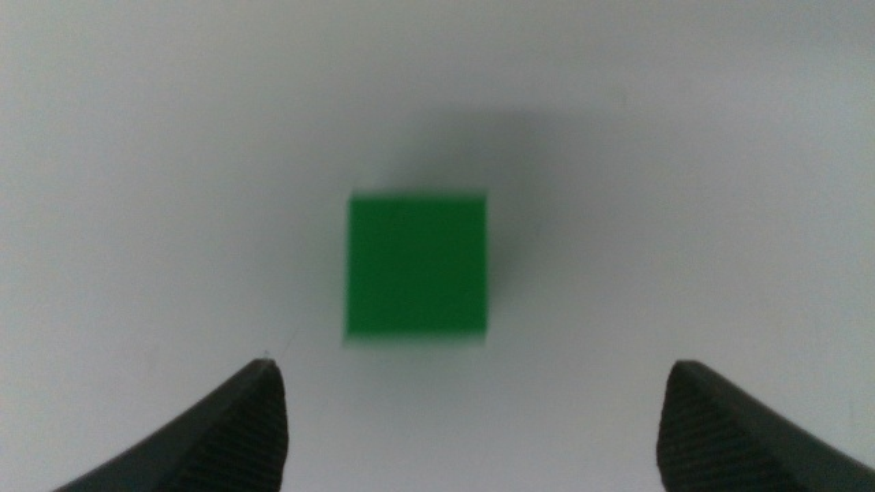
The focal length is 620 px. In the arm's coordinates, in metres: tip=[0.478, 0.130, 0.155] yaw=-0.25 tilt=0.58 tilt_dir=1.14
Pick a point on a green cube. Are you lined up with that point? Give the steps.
Green cube: at (417, 233)
Where the gripper would land: (413, 401)
Error right in the picture ≈ -0.003 m
Error up in the picture ≈ 0.057 m
Picture right, in the arm's axes = (cos(yaw), sin(yaw)) = (cos(-0.25), sin(-0.25)) = (0.969, -0.247)
Picture up, in the arm's axes = (-sin(yaw), cos(yaw)) = (0.247, 0.969)
Move = error right × picture right + error up × picture up = -0.003 × (0.969, -0.247) + 0.057 × (0.247, 0.969) = (0.011, 0.056) m
Target = tip + move = (0.478, 0.130) + (0.011, 0.056) = (0.489, 0.186) m
Distance to move = √(0.011² + 0.056²) = 0.057 m
Lined up (within 0.02 m)? 0.057 ≥ 0.02, so no
